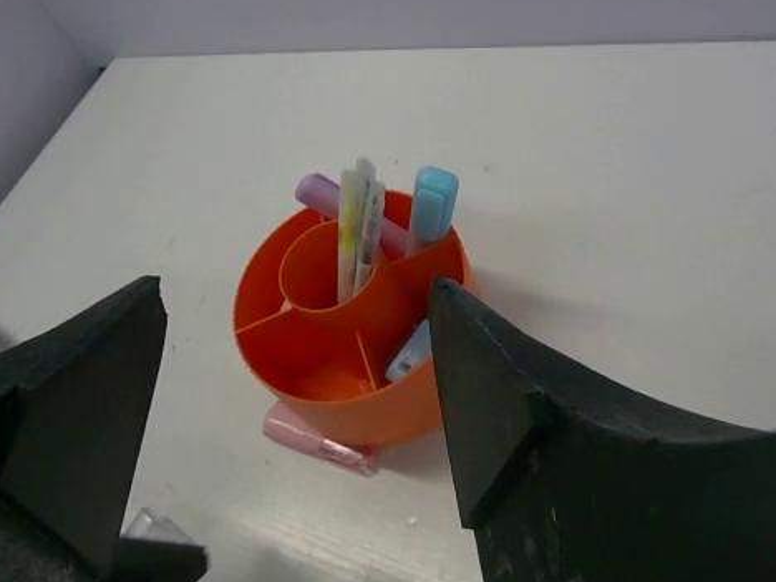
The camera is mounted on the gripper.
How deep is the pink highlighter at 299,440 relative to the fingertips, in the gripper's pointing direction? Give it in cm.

8

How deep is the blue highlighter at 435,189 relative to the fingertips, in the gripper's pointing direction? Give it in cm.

15

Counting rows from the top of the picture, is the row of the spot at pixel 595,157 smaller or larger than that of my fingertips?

smaller

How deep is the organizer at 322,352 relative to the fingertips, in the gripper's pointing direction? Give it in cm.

12

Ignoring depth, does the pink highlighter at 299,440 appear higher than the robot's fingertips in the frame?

no

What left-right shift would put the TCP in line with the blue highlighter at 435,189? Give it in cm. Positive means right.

7

